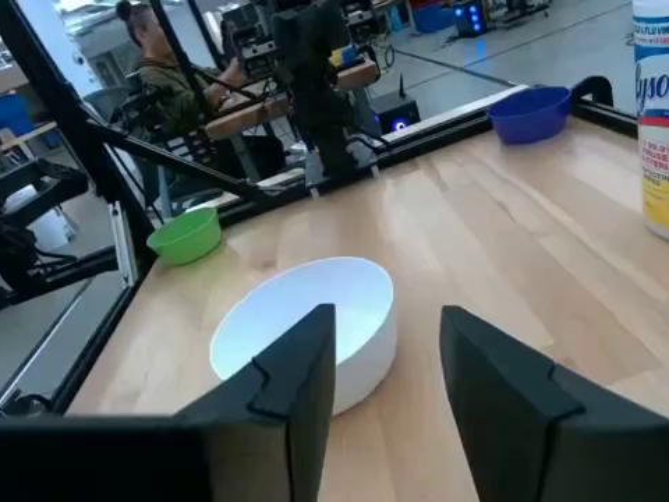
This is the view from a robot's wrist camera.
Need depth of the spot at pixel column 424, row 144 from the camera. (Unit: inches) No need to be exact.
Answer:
around 30 inches
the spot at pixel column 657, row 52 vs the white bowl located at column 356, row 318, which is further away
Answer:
the white bowl located at column 356, row 318
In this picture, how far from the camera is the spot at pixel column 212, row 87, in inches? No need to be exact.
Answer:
around 85 inches
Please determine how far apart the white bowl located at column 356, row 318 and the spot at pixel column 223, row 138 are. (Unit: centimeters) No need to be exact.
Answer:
around 174 centimeters
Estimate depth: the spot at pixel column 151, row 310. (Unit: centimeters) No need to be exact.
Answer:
around 62 centimeters
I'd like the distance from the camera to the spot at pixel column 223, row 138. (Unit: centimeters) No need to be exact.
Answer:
around 198 centimeters
